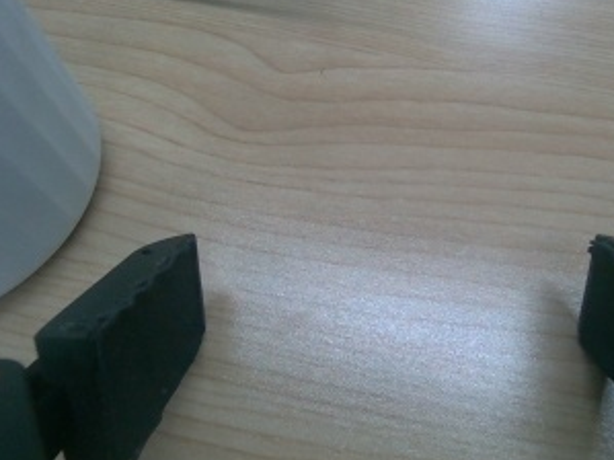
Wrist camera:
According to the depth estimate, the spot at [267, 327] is four inches from the camera.
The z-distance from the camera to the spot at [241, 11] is six inches.
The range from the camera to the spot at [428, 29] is six inches.
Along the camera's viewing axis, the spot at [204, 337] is four inches out.
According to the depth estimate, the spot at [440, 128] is five inches from the camera.
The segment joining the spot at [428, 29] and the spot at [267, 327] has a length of four inches.
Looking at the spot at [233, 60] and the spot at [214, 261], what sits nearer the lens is the spot at [214, 261].
